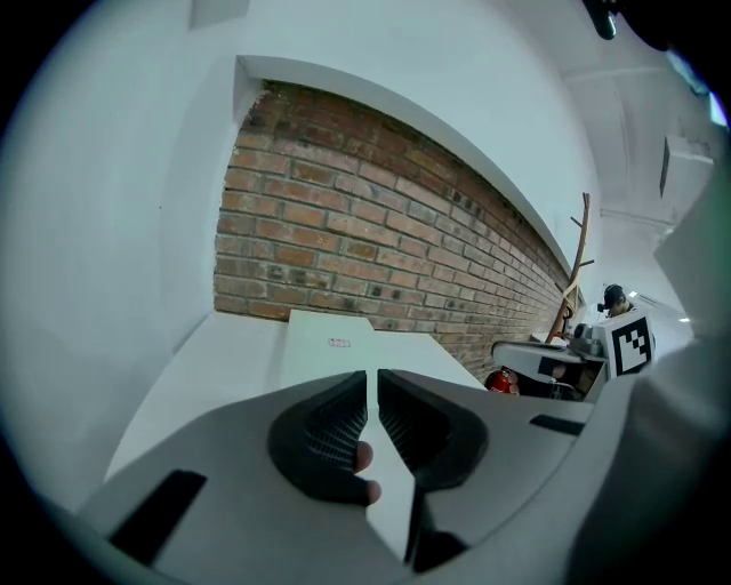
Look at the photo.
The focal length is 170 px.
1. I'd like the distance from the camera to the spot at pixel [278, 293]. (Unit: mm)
475 mm
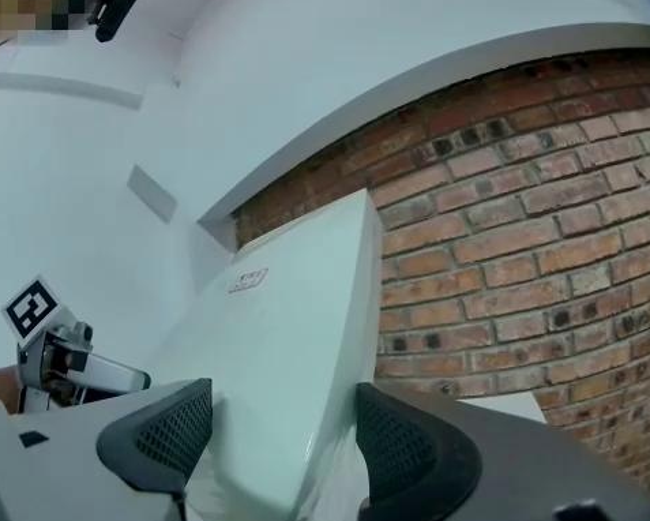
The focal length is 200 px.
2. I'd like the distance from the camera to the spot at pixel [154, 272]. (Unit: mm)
582 mm
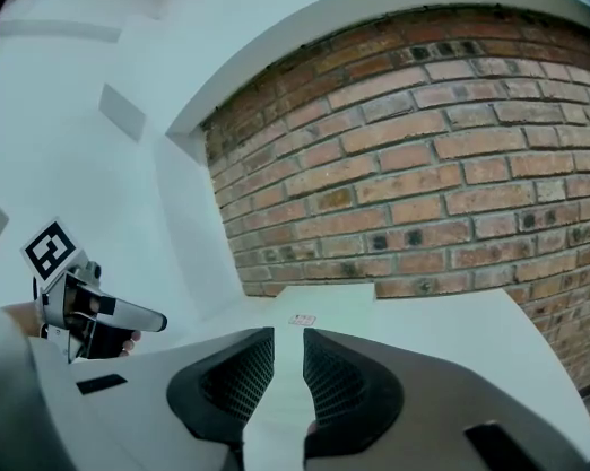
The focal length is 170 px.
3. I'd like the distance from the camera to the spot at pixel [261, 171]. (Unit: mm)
481 mm
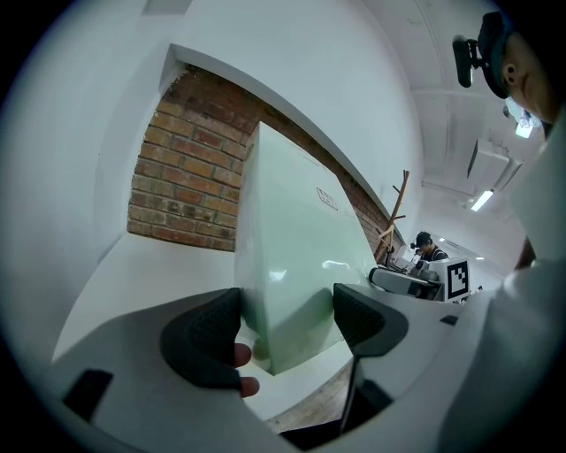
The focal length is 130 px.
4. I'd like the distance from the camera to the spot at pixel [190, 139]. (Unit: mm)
382 mm
